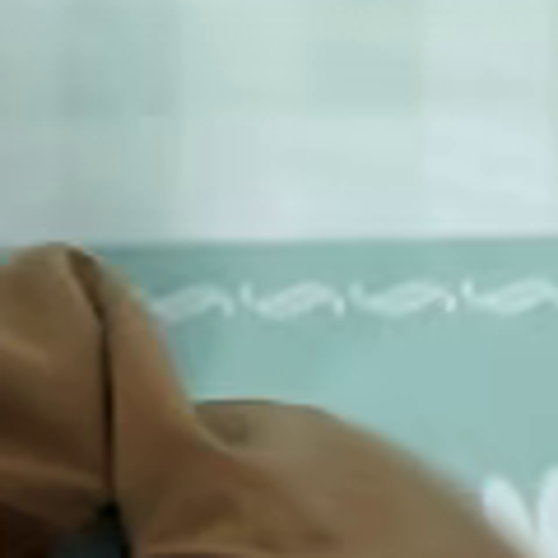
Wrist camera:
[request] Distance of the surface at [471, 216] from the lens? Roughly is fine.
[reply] 37 cm
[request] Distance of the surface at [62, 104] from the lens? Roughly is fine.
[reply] 36 cm
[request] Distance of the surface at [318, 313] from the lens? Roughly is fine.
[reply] 36 cm
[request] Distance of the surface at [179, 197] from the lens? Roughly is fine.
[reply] 36 cm
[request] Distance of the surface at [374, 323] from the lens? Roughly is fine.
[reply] 36 cm
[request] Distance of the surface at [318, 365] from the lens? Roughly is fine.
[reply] 36 cm
